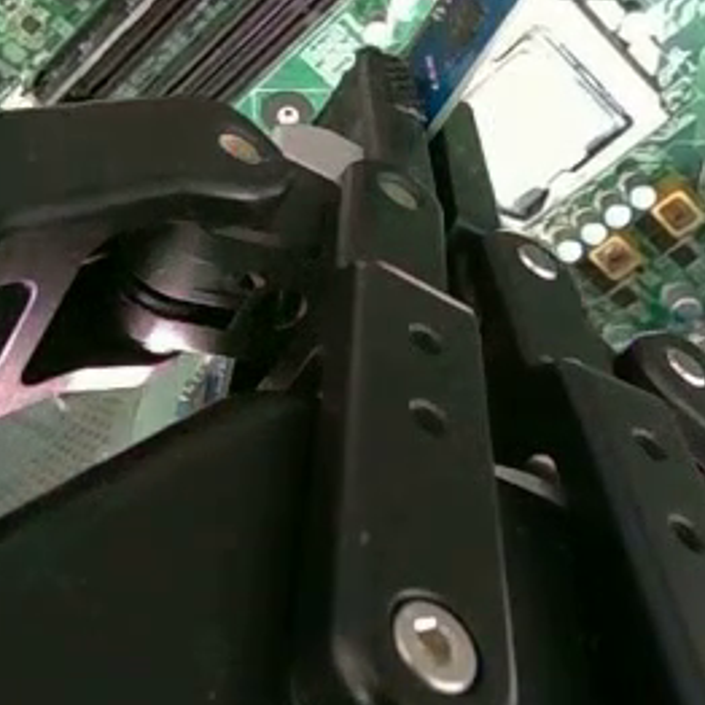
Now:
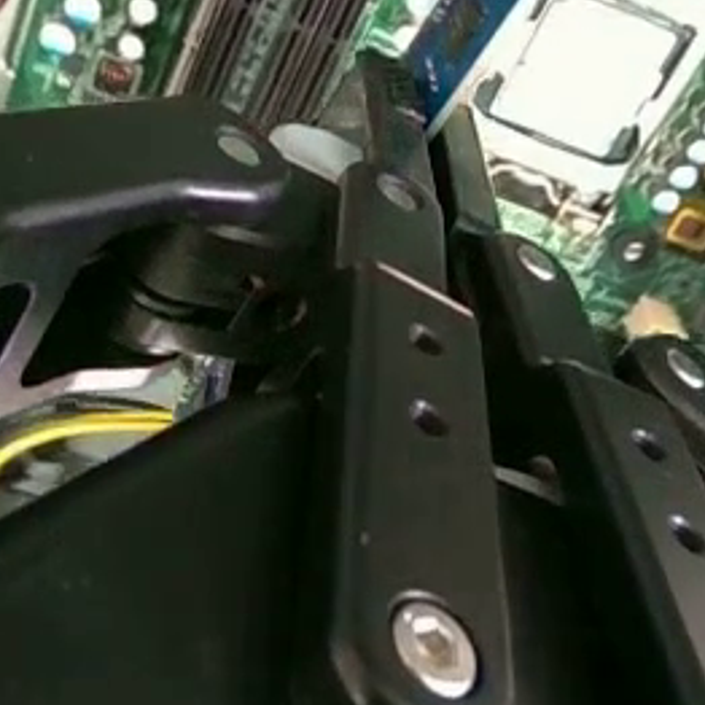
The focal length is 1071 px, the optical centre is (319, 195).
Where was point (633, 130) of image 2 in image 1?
[542, 193]
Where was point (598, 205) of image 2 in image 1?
hidden
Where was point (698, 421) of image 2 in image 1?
on the gripper
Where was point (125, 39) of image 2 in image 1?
out of view
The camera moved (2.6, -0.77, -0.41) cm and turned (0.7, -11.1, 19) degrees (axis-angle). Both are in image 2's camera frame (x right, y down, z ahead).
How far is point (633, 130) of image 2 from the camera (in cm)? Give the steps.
In image 1: (542, 193)
Lens distortion: small
With the camera's turn undone = (542, 193) rotated by (-0.7, 11.1, -19) degrees = (755, 94)
Disparity in x = 755 - 633 = 122 px
Pixels from centre = 755 - 319 = 436 px
Depth = (focal length * move right - pixels from centre * move ahead) / disparity = (1071 * 2.6 - 436 * (-0.41)) / 122 = (2784.6 - (-178.76)) / 122 = 2963.36 / 122 = 24.3 cm
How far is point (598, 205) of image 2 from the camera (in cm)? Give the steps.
In image 1: hidden, so can't triangulate
Depth ≈ 25.8 cm
